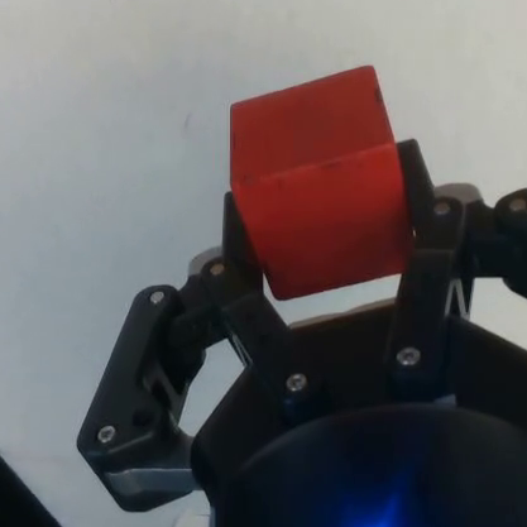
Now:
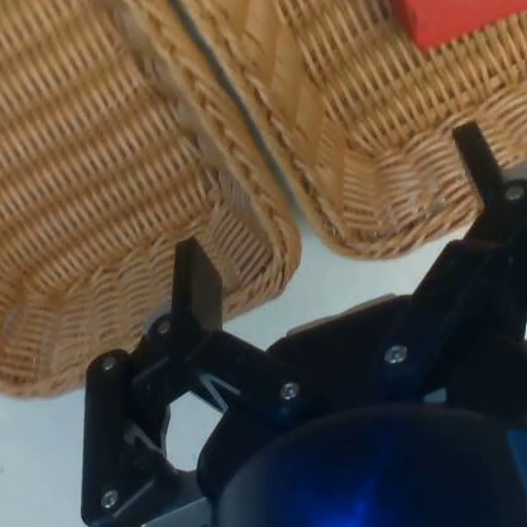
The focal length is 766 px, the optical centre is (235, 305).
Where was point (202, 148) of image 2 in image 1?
out of view
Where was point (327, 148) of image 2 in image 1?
out of view
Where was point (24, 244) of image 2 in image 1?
out of view
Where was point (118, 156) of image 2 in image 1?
out of view
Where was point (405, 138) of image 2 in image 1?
out of view
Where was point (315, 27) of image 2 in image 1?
out of view
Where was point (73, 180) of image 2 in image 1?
out of view
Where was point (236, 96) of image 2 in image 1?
out of view
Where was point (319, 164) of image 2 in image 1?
out of view
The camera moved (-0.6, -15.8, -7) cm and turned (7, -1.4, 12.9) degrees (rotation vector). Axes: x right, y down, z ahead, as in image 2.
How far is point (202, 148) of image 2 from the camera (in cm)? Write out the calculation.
Same point in image 1: out of view, so can't triangulate
Depth: about 40.9 cm
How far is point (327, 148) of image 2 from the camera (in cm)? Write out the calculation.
Same point in image 1: out of view, so can't triangulate
Depth: about 39.6 cm
